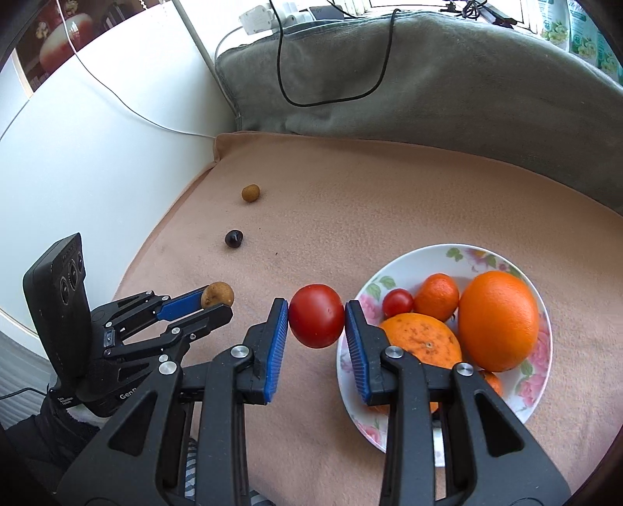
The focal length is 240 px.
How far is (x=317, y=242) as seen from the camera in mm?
268

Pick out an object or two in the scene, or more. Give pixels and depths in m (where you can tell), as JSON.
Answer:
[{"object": "white wall", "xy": [78, 164]}, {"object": "red tomato", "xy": [316, 320], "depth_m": 0.111}, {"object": "small cherry tomato", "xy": [397, 303], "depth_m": 0.168}, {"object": "floral bowl", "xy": [405, 265], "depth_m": 0.194}]

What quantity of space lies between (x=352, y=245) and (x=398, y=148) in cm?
16.3

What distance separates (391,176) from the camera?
0.29 m

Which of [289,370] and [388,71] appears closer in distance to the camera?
[289,370]

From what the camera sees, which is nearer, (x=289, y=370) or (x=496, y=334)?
(x=496, y=334)

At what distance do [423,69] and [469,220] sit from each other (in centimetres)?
17.5

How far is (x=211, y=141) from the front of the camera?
0.44 m

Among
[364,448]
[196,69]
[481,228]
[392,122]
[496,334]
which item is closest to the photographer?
[496,334]

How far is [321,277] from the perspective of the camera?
0.24 metres

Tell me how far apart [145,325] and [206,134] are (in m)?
0.40

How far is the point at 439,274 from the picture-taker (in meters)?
0.17

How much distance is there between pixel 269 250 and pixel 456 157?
270mm

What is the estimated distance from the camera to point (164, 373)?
0.06 m

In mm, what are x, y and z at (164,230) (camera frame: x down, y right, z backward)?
(-29, -278, -387)

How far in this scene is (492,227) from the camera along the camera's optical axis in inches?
8.14

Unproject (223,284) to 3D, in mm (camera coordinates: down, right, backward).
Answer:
(32, -74, -188)

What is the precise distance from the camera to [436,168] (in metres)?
0.27
